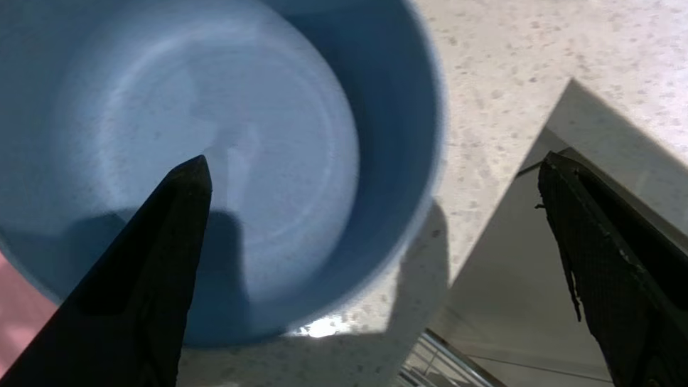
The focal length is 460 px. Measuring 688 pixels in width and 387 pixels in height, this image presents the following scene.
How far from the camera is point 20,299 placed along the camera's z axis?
13.9cm

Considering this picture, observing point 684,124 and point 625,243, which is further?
point 684,124

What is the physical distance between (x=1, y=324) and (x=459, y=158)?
165 mm

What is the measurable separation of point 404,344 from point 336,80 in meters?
0.100

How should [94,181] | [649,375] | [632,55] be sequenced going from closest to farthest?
1. [649,375]
2. [94,181]
3. [632,55]

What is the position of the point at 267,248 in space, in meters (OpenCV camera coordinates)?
(-0.027, 0.019, 0.164)

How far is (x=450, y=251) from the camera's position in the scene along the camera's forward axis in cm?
17.6

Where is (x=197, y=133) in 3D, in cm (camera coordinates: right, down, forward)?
(-5.3, -2.2, 16.6)

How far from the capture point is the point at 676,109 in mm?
211

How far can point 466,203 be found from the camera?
18.3cm

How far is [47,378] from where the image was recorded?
0.206 feet

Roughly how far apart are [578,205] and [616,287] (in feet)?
0.065

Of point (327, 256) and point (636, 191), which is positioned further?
point (636, 191)

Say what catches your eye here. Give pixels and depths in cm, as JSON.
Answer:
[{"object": "blue-grey bowl", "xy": [199, 119], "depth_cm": 16.7}]

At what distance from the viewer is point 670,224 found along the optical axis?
9.56 inches

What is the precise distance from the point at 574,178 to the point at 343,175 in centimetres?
8.5

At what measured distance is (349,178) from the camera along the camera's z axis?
0.172m

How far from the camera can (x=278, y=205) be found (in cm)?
16.7
